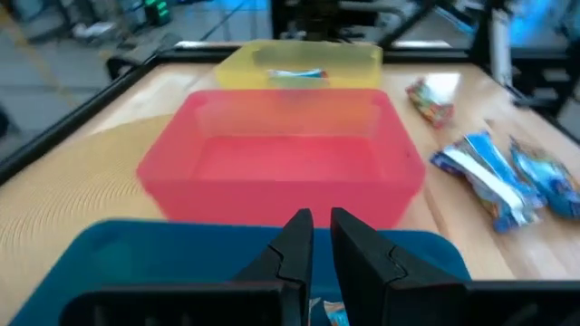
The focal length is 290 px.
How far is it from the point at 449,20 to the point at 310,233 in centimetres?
431.7

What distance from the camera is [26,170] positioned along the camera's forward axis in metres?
0.367

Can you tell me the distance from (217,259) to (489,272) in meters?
0.228

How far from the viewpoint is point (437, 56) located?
0.645m

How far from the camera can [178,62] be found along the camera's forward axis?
686 mm

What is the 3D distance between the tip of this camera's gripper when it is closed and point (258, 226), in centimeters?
10.1

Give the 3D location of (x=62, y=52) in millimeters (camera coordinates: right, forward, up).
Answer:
(-2684, 3386, 1325)

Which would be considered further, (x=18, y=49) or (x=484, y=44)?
(x=18, y=49)

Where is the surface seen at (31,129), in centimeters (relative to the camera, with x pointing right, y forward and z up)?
(-183.3, 204.0, 25.7)

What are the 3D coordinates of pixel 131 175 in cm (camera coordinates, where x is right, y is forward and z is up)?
(-19.7, 35.8, -1.1)

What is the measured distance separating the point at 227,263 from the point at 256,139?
21.7 centimetres

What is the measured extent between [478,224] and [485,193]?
0.034 meters

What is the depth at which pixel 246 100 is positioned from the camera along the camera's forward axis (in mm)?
391

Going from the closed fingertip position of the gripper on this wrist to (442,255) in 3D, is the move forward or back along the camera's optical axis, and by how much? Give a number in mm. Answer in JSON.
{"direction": "forward", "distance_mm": 84}

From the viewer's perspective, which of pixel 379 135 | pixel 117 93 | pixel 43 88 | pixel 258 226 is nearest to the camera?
pixel 258 226

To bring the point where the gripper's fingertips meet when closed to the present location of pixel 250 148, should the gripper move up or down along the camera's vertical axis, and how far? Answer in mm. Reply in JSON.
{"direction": "up", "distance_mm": 42}

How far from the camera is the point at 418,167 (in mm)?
257

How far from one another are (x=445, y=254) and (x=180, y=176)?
26.8cm

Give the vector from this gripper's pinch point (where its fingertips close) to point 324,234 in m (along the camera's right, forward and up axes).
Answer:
(0.013, 0.094, -0.028)

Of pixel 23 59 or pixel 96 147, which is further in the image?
pixel 23 59

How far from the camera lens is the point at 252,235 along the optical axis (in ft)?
0.677

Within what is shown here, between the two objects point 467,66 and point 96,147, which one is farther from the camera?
point 467,66

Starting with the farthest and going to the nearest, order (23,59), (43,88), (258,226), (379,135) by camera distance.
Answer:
(23,59), (43,88), (379,135), (258,226)

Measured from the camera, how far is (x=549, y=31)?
3.069 metres

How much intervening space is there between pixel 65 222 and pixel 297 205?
243 mm

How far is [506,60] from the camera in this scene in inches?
22.41

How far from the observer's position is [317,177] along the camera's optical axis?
0.346 meters
